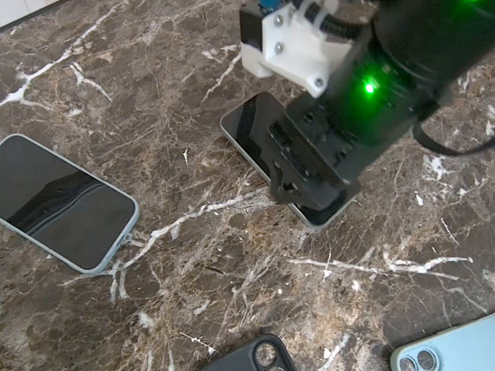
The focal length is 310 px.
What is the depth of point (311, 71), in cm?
20.4
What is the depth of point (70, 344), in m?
0.244
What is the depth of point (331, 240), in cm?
28.9
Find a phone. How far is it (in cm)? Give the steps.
Location: (27, 187)
Edges: (27, 238), (73, 163)
Size in pixels = sqrt((73 - 27)^2 + (238 - 163)^2) = 88 px
True size: about 7.4 cm
Distance from the camera = focal length * true size / size in pixels = 310 * 7.4 / 88 = 26.1 cm
